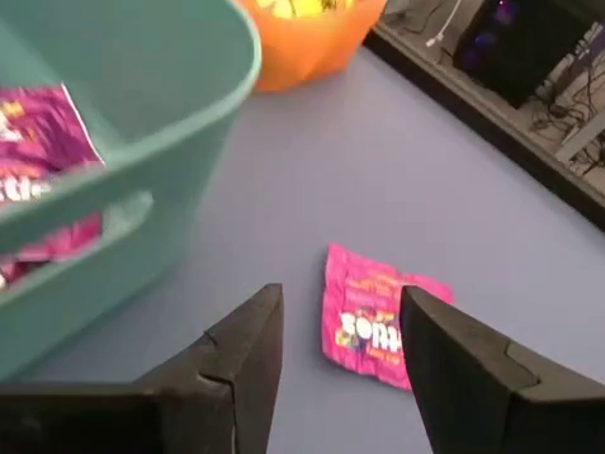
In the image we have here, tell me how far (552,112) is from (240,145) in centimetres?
250.4

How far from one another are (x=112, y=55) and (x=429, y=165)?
0.748 feet

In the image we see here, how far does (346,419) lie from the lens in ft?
0.629

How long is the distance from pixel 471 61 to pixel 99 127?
2.350 m

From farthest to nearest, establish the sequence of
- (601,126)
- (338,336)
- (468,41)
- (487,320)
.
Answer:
(468,41) → (601,126) → (487,320) → (338,336)

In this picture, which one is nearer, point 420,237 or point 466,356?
point 466,356

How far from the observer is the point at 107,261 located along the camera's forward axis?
0.135 metres

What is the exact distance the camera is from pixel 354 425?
191mm

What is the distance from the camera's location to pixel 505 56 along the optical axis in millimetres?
2081

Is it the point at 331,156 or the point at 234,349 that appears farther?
the point at 331,156

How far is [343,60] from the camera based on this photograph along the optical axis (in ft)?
1.115

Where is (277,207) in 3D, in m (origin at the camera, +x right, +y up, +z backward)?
(-0.016, 0.012, -0.254)

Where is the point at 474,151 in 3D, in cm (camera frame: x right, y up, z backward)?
(14.8, 6.5, -34.9)

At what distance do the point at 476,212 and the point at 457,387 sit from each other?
254 millimetres

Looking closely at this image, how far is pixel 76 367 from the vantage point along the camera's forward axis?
6.84 inches

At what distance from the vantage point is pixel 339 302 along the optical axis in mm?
221

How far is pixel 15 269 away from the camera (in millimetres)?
173

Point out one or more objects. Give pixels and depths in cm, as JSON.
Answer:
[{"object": "packet", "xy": [379, 330], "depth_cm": 21.8}]
